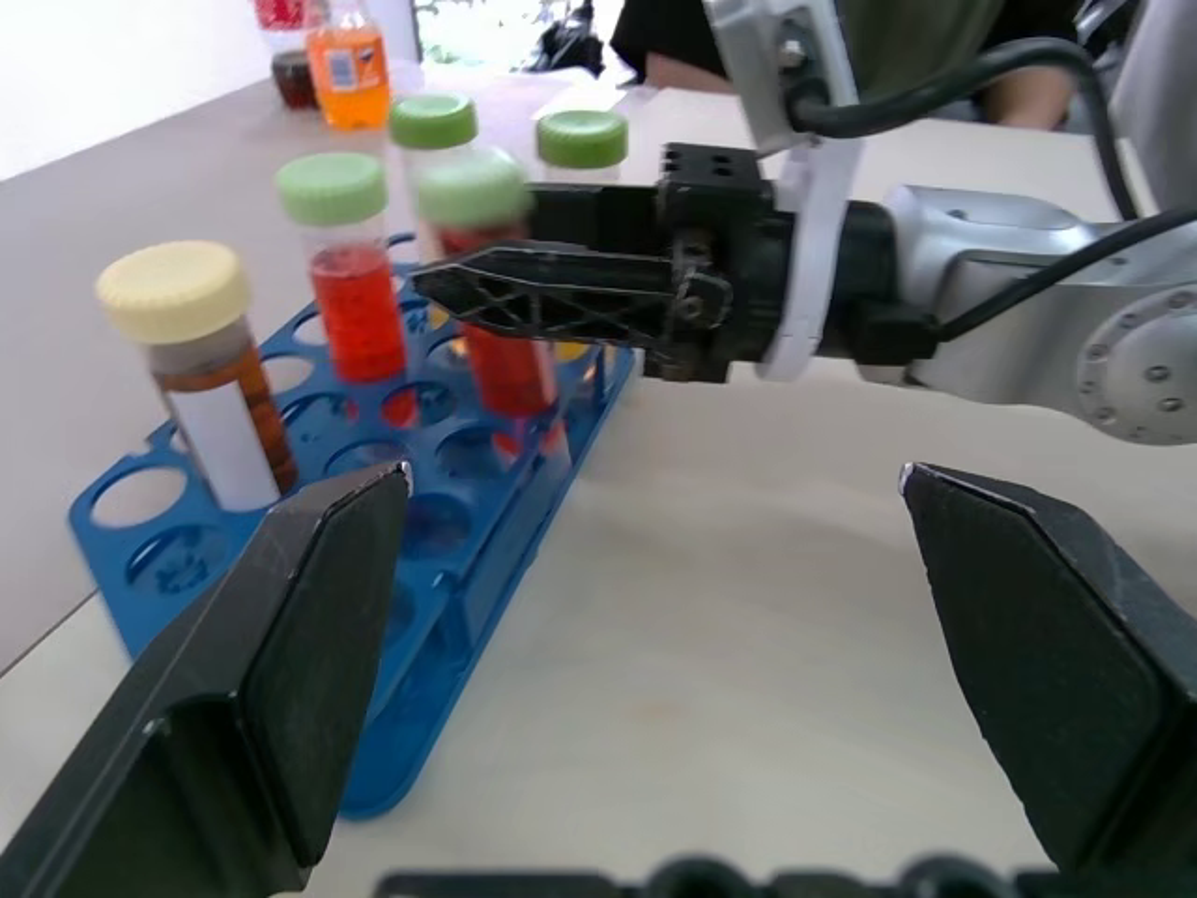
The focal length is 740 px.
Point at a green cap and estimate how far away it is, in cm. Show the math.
Position in the image: (326, 188)
Edge pixels: (279, 189), (386, 189)
Size in pixels = 386 − 279 = 107 px
Actual size ≈ 3.3 cm
Depth = focal length × actual size / size in pixels = 740 × 3.3 / 107 = 22.8 cm
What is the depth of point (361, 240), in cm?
24.7
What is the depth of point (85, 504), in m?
0.234
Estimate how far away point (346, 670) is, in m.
0.077
